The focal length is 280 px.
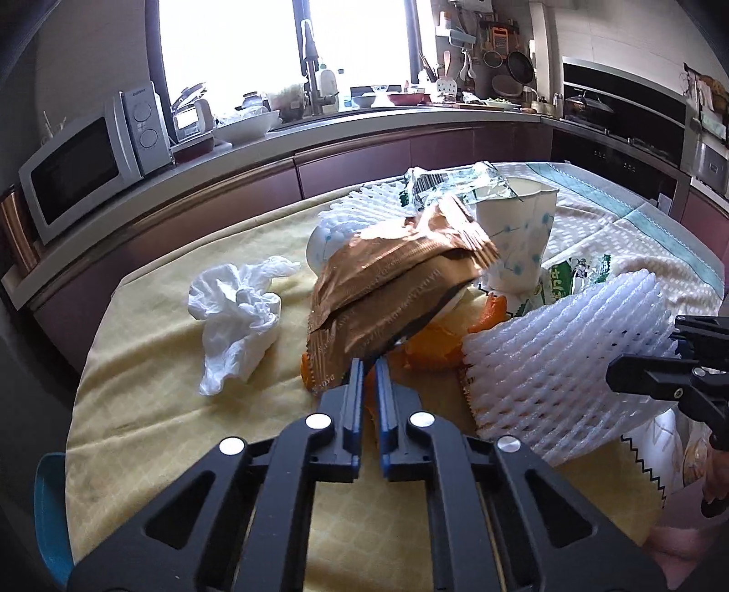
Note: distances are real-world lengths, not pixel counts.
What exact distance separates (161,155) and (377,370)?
0.757 meters

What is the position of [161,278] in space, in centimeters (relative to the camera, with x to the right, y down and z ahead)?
(-24.4, -1.9, 26.8)

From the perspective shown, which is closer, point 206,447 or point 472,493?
point 472,493

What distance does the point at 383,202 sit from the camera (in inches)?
7.15

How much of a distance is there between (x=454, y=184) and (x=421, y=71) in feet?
5.561

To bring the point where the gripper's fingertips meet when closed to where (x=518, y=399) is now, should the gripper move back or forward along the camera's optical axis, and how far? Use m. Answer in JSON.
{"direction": "back", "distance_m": 0.033}

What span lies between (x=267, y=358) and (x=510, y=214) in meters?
0.186

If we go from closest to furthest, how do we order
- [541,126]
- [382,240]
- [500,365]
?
[500,365], [382,240], [541,126]

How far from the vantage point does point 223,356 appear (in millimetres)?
165

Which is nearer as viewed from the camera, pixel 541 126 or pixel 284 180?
pixel 284 180

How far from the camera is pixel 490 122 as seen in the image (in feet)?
2.838

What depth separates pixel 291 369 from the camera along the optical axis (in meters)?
0.169

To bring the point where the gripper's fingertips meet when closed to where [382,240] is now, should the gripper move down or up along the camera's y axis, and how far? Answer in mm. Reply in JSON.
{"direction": "up", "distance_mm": 61}

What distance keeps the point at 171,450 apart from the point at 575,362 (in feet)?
0.717

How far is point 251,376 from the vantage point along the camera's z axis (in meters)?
0.165

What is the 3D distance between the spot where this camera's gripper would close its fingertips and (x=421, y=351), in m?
0.038

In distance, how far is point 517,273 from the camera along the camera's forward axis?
0.625 ft

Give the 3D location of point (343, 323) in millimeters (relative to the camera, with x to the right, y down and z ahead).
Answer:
(-11, 14, 133)

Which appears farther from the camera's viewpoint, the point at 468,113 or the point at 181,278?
the point at 468,113

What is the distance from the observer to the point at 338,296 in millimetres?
135

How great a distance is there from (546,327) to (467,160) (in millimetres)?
954

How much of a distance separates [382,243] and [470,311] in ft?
0.301

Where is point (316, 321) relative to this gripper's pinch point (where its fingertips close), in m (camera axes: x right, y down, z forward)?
(-0.025, -0.021, 0.011)

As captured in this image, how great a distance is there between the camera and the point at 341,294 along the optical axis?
13.4 centimetres

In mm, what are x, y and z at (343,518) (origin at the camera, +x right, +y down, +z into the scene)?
(-11, 103, 98)

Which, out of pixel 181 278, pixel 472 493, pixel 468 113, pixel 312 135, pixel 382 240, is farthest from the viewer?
pixel 468 113

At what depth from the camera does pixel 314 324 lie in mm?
143
